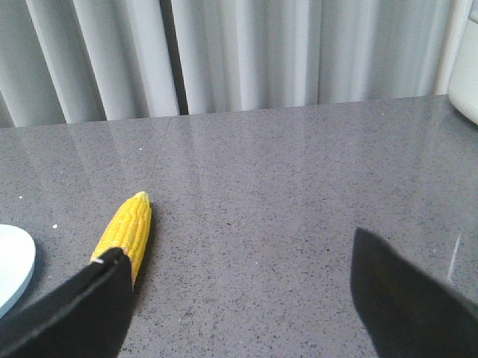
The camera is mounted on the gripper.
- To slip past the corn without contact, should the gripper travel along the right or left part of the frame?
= right
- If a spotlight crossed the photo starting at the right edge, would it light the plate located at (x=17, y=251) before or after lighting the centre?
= after
